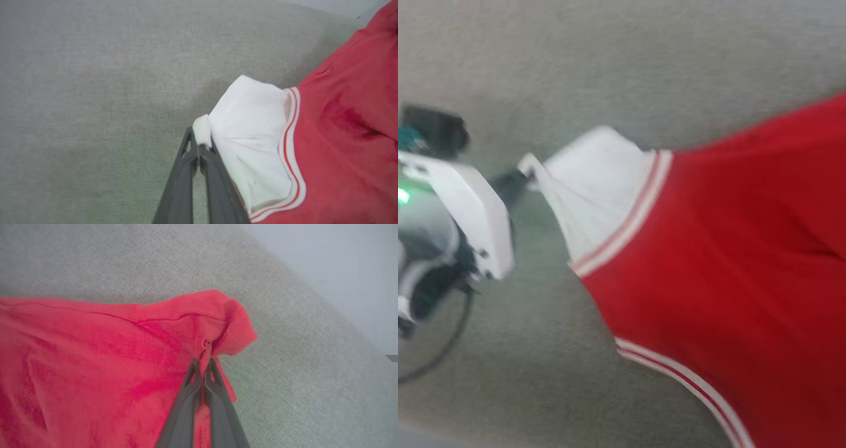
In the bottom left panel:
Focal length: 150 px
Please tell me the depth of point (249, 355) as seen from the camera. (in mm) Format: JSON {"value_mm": 196}
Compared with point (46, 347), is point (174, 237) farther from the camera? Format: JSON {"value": true}
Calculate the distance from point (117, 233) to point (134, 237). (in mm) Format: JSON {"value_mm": 24}
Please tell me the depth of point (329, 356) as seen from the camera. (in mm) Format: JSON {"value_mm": 208}
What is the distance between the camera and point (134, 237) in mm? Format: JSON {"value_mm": 208}
